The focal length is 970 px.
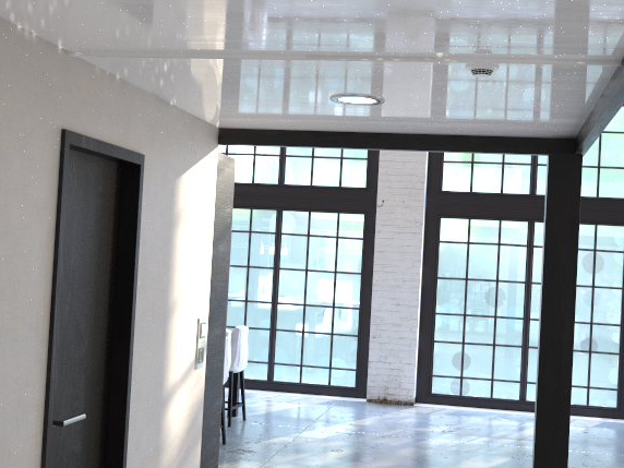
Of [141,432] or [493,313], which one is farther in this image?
[493,313]

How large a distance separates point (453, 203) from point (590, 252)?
167cm

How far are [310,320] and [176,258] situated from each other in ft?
24.0

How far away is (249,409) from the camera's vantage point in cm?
1021

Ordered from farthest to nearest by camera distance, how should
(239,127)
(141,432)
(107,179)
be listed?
(239,127)
(141,432)
(107,179)

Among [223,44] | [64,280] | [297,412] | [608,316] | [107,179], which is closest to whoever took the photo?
[223,44]

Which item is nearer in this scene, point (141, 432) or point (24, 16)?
point (24, 16)

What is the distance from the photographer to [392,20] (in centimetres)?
263

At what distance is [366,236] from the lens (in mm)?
11568

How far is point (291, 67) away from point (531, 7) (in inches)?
44.2

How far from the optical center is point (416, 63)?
3179 mm

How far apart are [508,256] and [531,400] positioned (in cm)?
169

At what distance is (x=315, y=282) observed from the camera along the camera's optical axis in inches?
462

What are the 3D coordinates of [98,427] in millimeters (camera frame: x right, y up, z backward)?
(-850, -770, -3864)

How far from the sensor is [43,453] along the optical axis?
325 centimetres

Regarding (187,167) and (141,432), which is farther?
(187,167)

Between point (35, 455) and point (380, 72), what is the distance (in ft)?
5.71

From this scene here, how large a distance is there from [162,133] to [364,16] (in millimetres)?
1825

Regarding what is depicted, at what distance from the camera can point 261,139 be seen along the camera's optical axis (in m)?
5.03

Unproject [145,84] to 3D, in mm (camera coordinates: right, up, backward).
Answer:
(-664, 597, -3871)

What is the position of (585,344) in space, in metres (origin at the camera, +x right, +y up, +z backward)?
(3.15, -1.27, -11.11)

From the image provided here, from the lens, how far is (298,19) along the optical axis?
2.67m

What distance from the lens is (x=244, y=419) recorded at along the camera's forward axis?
9515 millimetres
